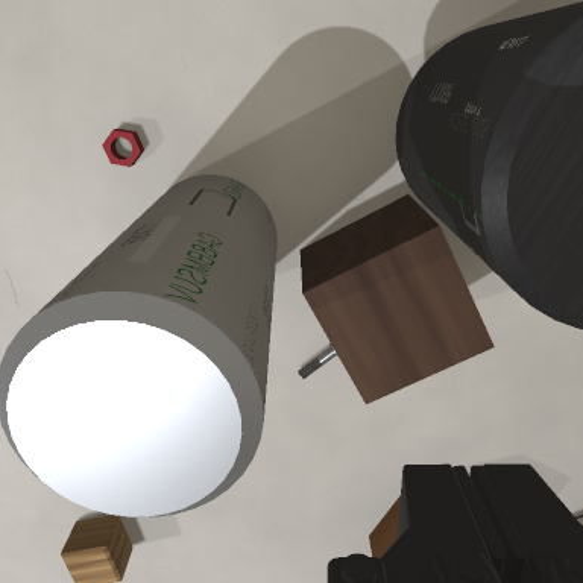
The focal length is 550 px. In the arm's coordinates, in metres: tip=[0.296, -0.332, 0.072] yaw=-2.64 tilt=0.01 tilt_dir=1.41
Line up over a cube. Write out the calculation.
Cube: at (392, 299)
Going straight down, the gripper lands at: (382, 309)
Offset right in the image ≈ 0.003 m
Offset up in the image ≈ 0.003 m
Image right, in the arm's axes = (cos(yaw), sin(yaw)) = (cos(-2.64), sin(-2.64)) = (-0.877, -0.481)
Image up, in the arm's axes = (-sin(yaw), cos(yaw)) = (0.481, -0.877)
Move = offset right · image right + offset up · image up = 0.003 · (-0.877, -0.481) + 0.003 · (0.481, -0.877) = (-0.001, -0.004) m
New position = tip + move = (0.296, -0.332) + (-0.001, -0.004) = (0.295, -0.336) m
Distance to move = √((-0.001)² + (-0.004)²) = 0.004 m
Lined up to begin with (within 0.02 m)? 0.004 < 0.02, so yes
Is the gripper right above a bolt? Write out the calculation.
Bolt: at (318, 362)
Going straight down, the gripper lands at: (382, 309)
Offset right in the image ≈ -0.019 m
Offset up in the image ≈ -0.045 m
Image right, in the arm's axes = (cos(yaw), sin(yaw)) = (cos(-2.64), sin(-2.64)) = (-0.877, -0.481)
Image up, in the arm's axes = (-sin(yaw), cos(yaw)) = (0.481, -0.877)
Move = offset right · image right + offset up · image up = -0.019 · (-0.877, -0.481) + (-0.045) · (0.481, -0.877) = (-0.005, 0.049) m
New position = tip + move = (0.296, -0.332) + (-0.005, 0.049) = (0.291, -0.283) m
Distance to move = √((-0.005)² + 0.049²) = 0.049 m
Lined up (within 0.02 m)? 0.049 ≥ 0.02, so no
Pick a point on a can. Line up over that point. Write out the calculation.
Can: at (151, 359)
Going straight down, the gripper lands at: (382, 309)
Offset right in the image ≈ -0.058 m
Offset up in the image ≈ 0.026 m (as if seen from straight overhead; perspective puts the point's pixel below the landing spot)
Image right, in the arm's axes = (cos(yaw), sin(yaw)) = (cos(-2.64), sin(-2.64)) = (-0.877, -0.481)
Image up, in the arm's axes = (-sin(yaw), cos(yaw)) = (0.481, -0.877)
Move = offset right · image right + offset up · image up = -0.058 · (-0.877, -0.481) + 0.026 · (0.481, -0.877) = (0.063, 0.005) m
New position = tip + move = (0.296, -0.332) + (0.063, 0.005) = (0.359, -0.327) m
Distance to move = √(0.063² + 0.005²) = 0.063 m
Lined up to begin with (within 0.02 m)? 0.063 ≥ 0.02, so no
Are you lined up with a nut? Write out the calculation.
Nut: at (113, 151)
Going straight down, the gripper lands at: (382, 309)
Offset right in the image ≈ -0.101 m
Offset up in the image ≈ 0.047 m
Image right, in the arm's axes = (cos(yaw), sin(yaw)) = (cos(-2.64), sin(-2.64)) = (-0.877, -0.481)
Image up, in the arm's axes = (-sin(yaw), cos(yaw)) = (0.481, -0.877)
Move = offset right · image right + offset up · image up = -0.101 · (-0.877, -0.481) + 0.047 · (0.481, -0.877) = (0.111, 0.007) m
New position = tip + move = (0.296, -0.332) + (0.111, 0.007) = (0.407, -0.325) m
Distance to move = √(0.111² + 0.007²) = 0.111 m
Lined up (within 0.02 m)? 0.111 ≥ 0.02, so no
